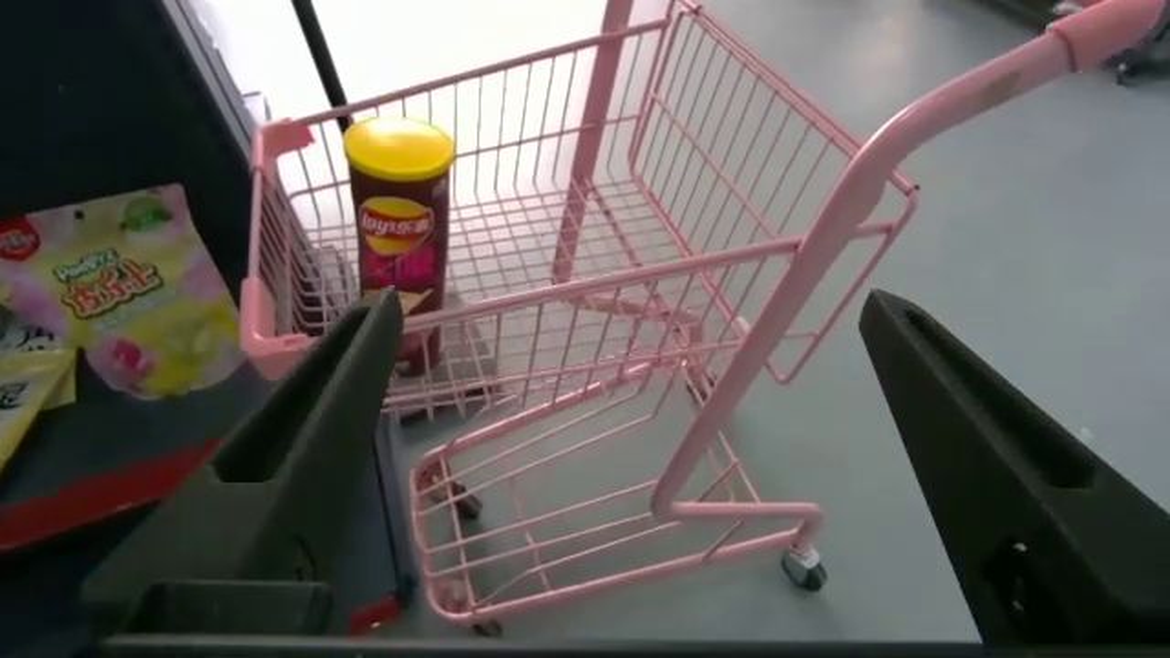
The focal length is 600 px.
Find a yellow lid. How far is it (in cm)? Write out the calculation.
Location: (399, 148)
Endpoints: (343, 146), (455, 154)
Size in pixels = √((455 − 343)² + (154 − 146)²) = 112 px
True size ≈ 6.9 cm
Depth = focal length × true size ÷ size in pixels = 600 × 6.9 ÷ 112 = 37.0 cm
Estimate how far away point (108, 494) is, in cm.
58.4
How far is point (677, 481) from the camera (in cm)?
62.2
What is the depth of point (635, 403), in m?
1.194
